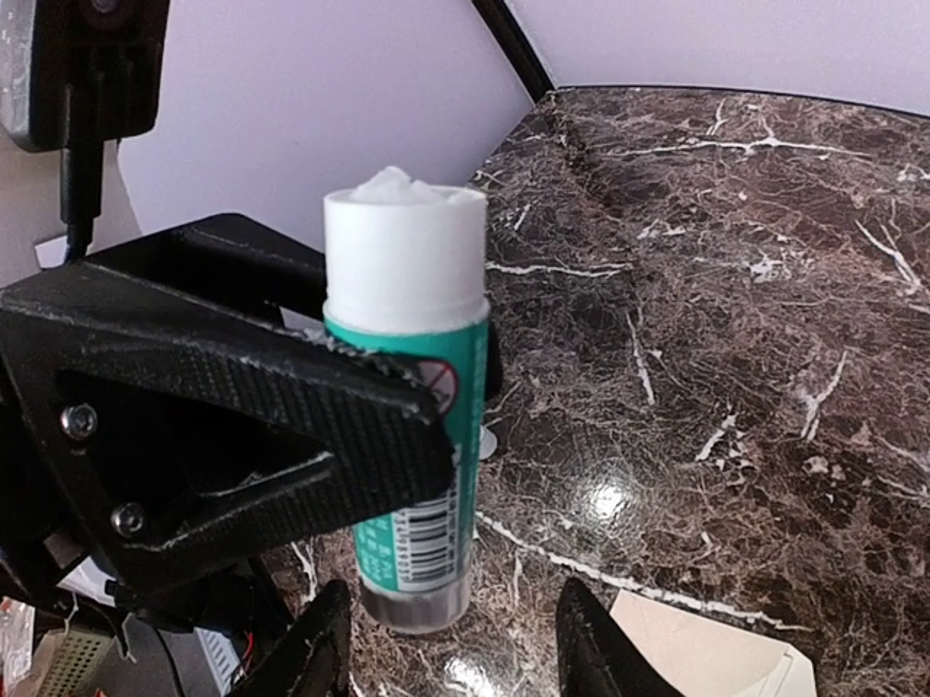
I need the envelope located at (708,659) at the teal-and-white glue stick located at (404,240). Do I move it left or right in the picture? Left
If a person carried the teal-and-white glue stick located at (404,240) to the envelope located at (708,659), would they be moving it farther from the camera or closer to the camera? Farther
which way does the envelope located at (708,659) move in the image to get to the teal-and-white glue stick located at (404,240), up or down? Up
